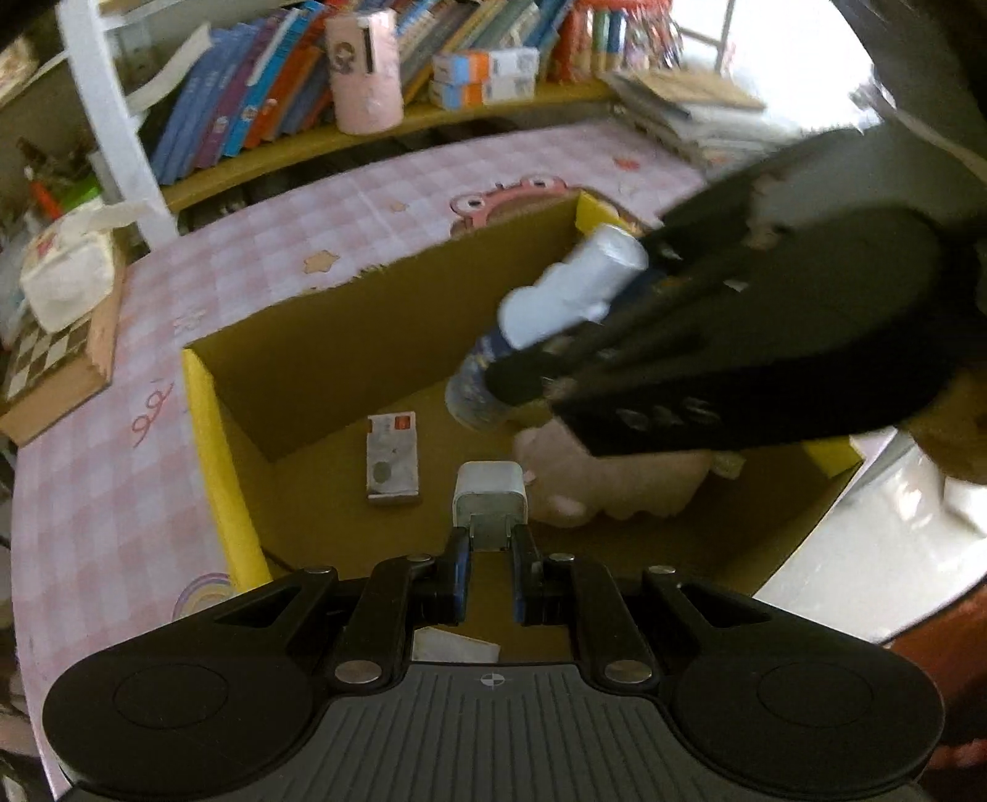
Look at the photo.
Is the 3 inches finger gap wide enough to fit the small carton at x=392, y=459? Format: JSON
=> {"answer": true}
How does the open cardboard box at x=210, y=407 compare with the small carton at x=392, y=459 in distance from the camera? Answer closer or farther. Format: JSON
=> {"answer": "closer"}
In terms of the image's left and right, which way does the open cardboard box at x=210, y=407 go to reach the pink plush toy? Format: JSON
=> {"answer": "right"}
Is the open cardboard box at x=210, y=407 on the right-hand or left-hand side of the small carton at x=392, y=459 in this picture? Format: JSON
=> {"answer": "left"}
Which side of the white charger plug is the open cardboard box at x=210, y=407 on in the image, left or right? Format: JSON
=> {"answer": "left"}
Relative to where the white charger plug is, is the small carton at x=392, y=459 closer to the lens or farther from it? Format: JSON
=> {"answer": "farther"}
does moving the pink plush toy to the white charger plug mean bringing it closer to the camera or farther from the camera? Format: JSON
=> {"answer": "closer"}
